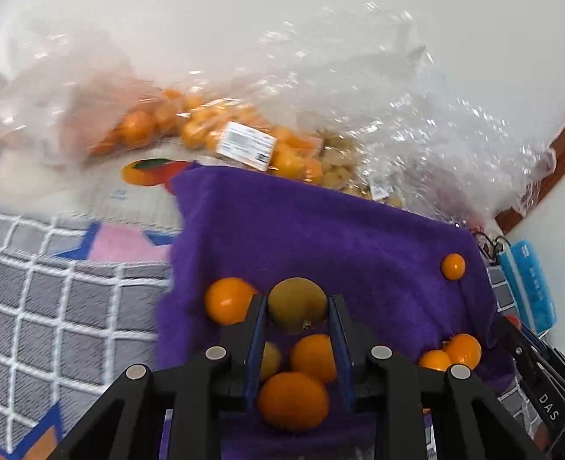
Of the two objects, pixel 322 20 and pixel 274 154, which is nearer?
pixel 322 20

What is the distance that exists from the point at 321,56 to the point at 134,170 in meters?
0.215

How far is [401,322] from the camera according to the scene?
0.706 ft

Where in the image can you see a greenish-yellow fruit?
(296, 305)

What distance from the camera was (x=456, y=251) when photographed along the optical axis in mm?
291

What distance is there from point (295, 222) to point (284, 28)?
0.189 m

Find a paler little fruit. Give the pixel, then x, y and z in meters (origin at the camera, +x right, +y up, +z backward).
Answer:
(271,360), at (-0.008, -0.078, -0.146)

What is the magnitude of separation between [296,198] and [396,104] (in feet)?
0.553

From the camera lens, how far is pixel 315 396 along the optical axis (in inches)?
4.90

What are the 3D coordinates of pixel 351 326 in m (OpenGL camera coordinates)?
(0.025, -0.035, -0.090)

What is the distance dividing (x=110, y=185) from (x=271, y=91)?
18.3 centimetres

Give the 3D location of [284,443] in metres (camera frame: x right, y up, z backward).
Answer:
(-0.001, -0.112, -0.107)

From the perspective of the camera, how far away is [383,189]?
287mm

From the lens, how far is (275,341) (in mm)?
172

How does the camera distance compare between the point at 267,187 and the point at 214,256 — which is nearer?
the point at 214,256

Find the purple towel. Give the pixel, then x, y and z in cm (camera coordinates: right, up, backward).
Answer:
(336, 237), at (5.2, -0.7, -25.2)

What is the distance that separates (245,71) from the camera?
232 millimetres

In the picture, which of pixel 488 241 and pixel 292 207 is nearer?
pixel 292 207

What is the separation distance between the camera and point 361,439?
0.117 metres

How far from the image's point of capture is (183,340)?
127 mm
